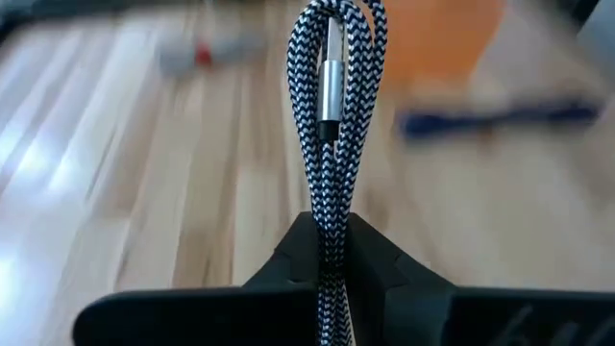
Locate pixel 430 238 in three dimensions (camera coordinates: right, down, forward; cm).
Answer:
(8.7, 4.6, 22.3)

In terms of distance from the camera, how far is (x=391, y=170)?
0.860ft

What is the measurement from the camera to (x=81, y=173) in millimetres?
292

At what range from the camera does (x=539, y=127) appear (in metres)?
0.275

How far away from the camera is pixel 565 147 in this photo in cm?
26.0

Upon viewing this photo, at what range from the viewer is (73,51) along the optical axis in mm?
434

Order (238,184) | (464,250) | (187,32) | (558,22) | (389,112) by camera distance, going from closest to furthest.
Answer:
(464,250) < (238,184) < (389,112) < (558,22) < (187,32)

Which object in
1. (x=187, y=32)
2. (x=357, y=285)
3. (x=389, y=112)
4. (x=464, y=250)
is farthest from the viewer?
(x=187, y=32)

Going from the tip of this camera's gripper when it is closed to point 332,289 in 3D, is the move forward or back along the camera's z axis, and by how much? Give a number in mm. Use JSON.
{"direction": "back", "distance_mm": 19}

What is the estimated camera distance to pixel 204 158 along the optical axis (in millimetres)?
290

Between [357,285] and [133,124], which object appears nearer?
[357,285]

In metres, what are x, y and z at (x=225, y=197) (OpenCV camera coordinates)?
(-0.071, 0.019, 0.261)

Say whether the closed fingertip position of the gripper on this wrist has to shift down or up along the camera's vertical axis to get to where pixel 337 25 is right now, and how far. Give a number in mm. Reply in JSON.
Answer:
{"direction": "up", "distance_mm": 60}

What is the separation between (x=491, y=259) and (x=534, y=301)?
20.5 centimetres

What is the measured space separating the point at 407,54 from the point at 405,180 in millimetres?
128

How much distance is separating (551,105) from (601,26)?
0.170 meters

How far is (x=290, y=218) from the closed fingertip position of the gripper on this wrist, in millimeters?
137

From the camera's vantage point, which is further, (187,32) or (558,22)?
(187,32)

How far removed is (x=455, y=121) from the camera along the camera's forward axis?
287 millimetres

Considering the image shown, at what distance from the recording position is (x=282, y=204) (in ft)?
0.827

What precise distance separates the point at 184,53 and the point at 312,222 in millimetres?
388

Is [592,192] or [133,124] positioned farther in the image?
[133,124]

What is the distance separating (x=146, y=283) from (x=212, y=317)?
22.3cm

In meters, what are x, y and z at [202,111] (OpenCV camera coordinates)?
(-0.114, -0.067, 0.329)

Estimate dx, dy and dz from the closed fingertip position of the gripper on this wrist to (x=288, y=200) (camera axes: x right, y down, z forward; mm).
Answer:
(-27, 1, 144)

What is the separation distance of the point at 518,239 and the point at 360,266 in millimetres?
199

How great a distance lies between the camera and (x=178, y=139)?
30.7 cm
